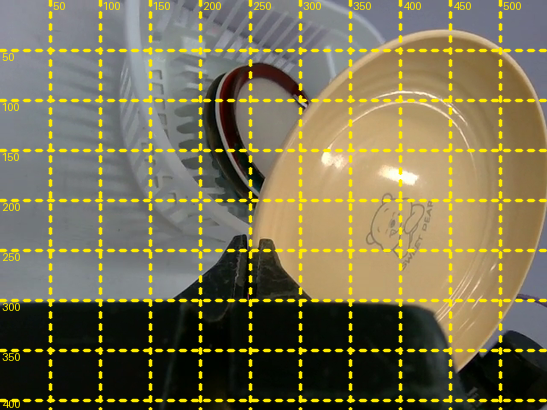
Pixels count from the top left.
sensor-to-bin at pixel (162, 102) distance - 45.2 cm.
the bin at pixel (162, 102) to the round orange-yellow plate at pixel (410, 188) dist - 36.9 cm.
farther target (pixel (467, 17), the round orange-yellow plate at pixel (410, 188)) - Pixel (467, 17).
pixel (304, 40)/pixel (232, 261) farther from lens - Pixel (304, 40).
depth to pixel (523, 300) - 65.7 cm.
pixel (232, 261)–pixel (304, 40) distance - 48.3 cm.
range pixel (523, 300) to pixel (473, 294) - 58.5 cm.
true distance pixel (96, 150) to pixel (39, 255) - 13.2 cm.
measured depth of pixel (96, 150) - 39.3 cm.
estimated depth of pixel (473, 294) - 22.2 cm.
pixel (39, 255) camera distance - 33.8 cm.
